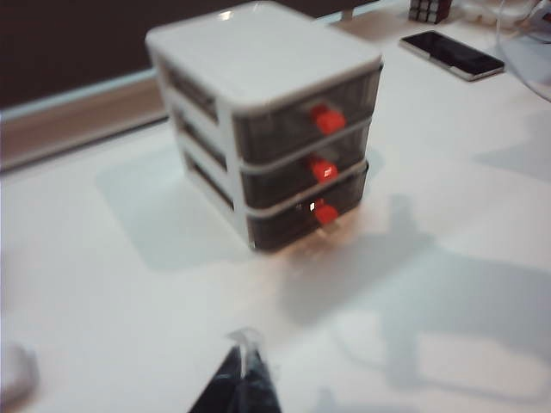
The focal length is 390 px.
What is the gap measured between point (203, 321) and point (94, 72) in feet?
1.400

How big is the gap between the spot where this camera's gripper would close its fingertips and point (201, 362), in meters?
0.212

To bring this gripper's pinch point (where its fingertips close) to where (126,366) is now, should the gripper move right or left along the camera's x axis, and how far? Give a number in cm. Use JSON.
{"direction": "left", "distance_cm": 10.4}

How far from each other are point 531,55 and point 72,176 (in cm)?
69.6

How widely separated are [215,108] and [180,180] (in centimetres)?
17.5

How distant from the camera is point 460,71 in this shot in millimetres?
582

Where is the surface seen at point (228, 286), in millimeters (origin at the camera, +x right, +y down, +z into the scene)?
(-46, 67, 334)

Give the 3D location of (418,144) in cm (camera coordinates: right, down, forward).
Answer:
(16.4, -7.6, 47.3)

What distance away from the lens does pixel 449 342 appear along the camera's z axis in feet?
0.966

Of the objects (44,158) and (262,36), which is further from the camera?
(44,158)

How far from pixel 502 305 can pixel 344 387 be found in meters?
0.148

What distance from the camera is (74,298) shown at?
0.328 m

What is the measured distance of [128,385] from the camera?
276mm

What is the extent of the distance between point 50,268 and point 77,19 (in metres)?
0.337

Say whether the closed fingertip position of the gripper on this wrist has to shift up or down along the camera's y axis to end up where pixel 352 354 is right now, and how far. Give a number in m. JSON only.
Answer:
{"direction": "down", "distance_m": 0.070}

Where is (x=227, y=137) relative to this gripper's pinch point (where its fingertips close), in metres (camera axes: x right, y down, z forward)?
(-0.030, -0.088, 0.181)

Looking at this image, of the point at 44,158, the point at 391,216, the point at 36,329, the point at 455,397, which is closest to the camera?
the point at 455,397

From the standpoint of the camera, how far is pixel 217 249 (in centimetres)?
36.3

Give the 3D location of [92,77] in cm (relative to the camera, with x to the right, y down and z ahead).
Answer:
(-27.1, -18.6, 55.9)

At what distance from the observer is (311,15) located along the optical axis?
2.272 ft

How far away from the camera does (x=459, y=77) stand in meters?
0.587

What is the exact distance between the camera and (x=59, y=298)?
1.078 feet

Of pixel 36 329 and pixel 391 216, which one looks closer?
pixel 36 329

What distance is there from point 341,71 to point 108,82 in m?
0.444

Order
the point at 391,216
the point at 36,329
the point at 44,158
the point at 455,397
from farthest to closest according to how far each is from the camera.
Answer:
the point at 44,158 > the point at 391,216 > the point at 36,329 > the point at 455,397

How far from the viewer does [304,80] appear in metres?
0.265
